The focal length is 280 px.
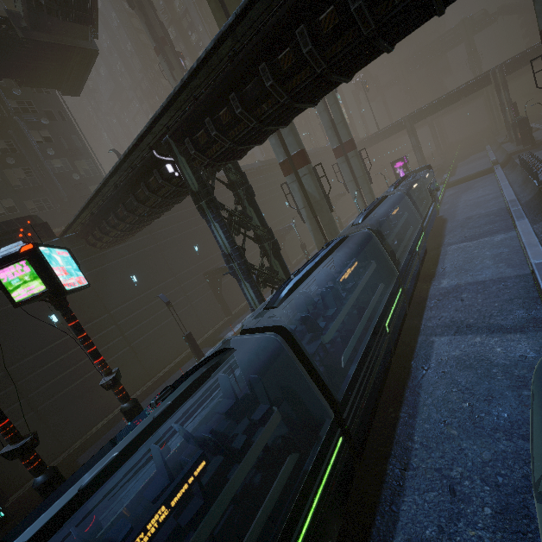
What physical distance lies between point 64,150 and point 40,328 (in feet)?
69.7

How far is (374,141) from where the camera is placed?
55700 millimetres

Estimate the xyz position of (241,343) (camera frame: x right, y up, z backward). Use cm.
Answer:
(-83, -203, -781)

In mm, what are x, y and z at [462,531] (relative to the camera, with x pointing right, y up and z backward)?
(4494, -6104, -6496)

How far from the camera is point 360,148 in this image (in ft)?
189

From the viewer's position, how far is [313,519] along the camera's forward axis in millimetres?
5902

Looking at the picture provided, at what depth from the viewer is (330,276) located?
12249 mm

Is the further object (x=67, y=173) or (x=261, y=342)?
(x=67, y=173)

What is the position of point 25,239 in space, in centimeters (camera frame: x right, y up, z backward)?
(-1560, 202, -1766)

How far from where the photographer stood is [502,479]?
7.02 metres

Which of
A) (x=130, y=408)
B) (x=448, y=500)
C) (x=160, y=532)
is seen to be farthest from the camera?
(x=130, y=408)

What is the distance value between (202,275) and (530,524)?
2416cm

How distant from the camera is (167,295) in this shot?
23358 mm

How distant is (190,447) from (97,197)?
13322 mm

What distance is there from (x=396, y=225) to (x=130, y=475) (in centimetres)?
1886

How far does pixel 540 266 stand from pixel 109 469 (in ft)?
58.7

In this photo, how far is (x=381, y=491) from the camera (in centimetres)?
802

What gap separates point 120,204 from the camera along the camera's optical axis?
14657mm

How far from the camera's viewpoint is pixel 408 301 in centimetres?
1413

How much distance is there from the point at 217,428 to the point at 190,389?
80.7 inches

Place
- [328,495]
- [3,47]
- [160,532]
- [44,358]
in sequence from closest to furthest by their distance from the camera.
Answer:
[160,532] < [328,495] < [44,358] < [3,47]

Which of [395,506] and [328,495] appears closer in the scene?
[328,495]

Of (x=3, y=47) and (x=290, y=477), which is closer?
(x=290, y=477)
